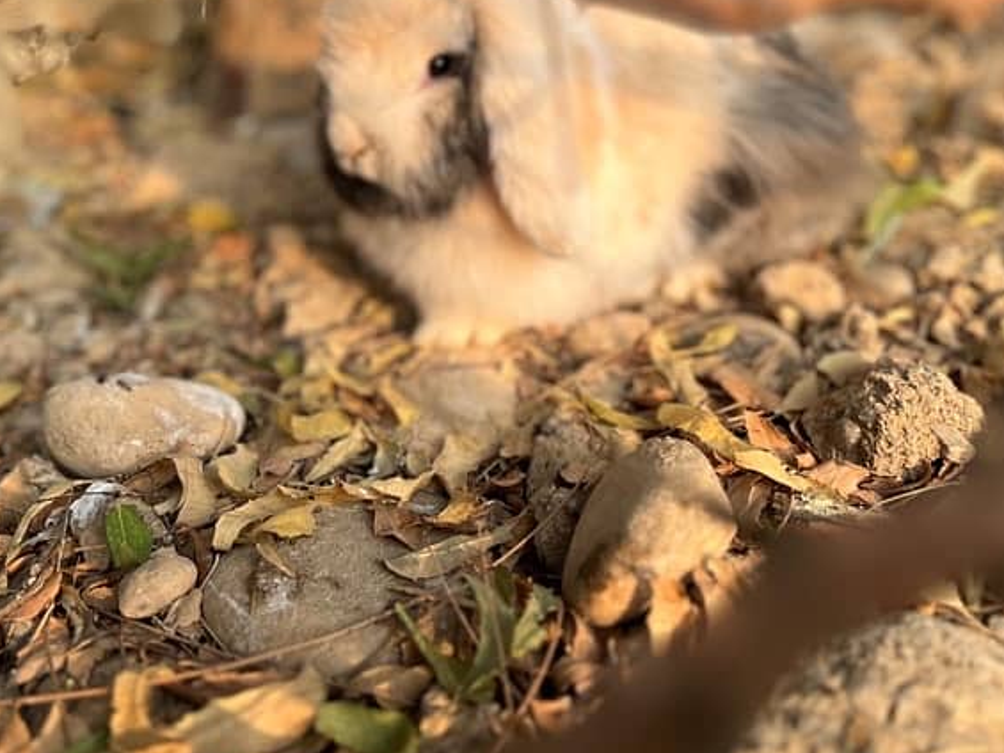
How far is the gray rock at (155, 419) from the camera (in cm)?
38.0
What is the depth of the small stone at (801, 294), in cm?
47.4
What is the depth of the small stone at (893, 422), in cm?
34.5
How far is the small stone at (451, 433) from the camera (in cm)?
40.7
